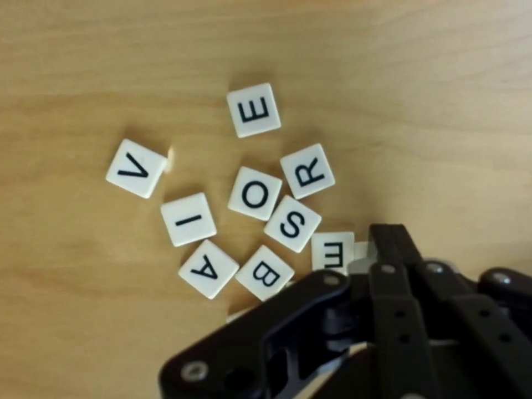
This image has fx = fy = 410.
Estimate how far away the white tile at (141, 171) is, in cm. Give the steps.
True size ≈ 1.9 cm
Edge pixels: (113, 158), (158, 179)
Size in the image = √((158 − 113)² + (179 − 158)²) = 50 px
Distance = focal length × true size / size in the image = 410 × 1.9 / 50 = 15.6 cm
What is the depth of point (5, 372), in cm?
17.1
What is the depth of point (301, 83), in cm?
17.2
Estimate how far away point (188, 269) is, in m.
0.169
